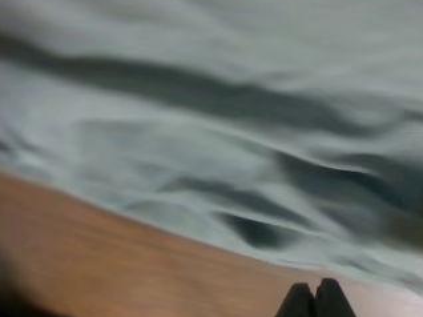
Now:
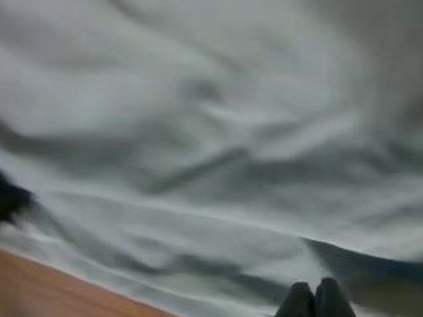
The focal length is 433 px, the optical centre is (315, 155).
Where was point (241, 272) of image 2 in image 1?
[218, 192]
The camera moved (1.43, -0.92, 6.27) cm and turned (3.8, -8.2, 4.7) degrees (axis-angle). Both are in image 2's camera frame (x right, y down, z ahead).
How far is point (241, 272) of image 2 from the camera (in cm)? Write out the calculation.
Same point in image 1: (218, 192)
Lens distortion: small
Corrected for the turn = (218, 192) rotated by (-3.8, 8.2, -4.7) degrees = (285, 225)
Parallax in y = 225 − 272 = -47 px
Pixels from centre = 225 − 155 = 70 px
Depth = (focal length × move down − pixels from centre × move ahead) ÷ parallax = (433 × (-0.92) − 70 × 6.27) ÷ (-47) = (-398.36 − 438.9) ÷ (-47) = -837.26 ÷ (-47) = 17.8 cm
